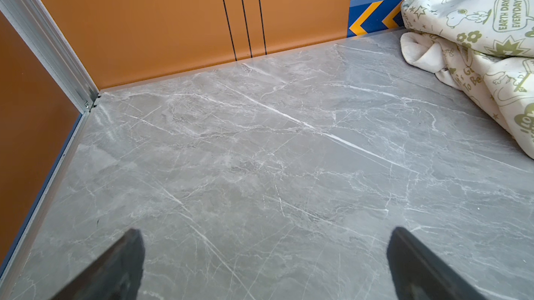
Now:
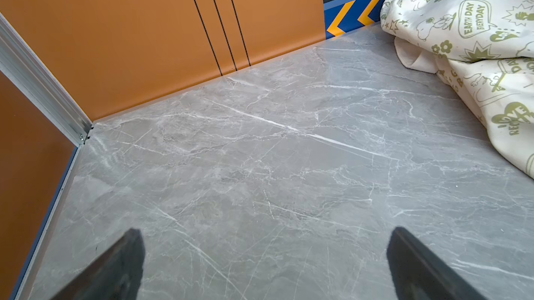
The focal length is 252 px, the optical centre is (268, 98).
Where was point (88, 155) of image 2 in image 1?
[93, 125]
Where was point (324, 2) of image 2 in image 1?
out of view
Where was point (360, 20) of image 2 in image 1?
[384, 22]
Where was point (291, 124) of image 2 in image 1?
[306, 121]
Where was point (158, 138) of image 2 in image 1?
[168, 117]
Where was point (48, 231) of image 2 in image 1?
[49, 196]
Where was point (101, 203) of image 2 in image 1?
[105, 175]
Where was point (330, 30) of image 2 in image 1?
[352, 28]
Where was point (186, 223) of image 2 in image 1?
[193, 208]
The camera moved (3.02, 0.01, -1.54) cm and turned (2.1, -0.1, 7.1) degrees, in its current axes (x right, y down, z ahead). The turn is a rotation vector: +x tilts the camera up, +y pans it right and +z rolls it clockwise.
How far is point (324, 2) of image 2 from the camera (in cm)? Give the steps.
In image 1: out of view, so can't triangulate
Depth by eye ≈ 58.6 cm
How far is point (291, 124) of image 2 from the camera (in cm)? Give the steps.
In image 1: (306, 121)
Lens distortion: small
Corrected for the turn = (306, 121) rotated by (-2.1, 0.1, -7.1) degrees = (310, 125)
Shift in x = 310 − 291 = 19 px
Pixels from centre = 310 − 268 = 42 px
Depth = (focal length × move right − pixels from centre × move ahead) / shift = (252 × 3.02 − 42 × (-1.54)) / 19 = (761.04 − (-64.68)) / 19 = 825.72 / 19 = 43.5 cm
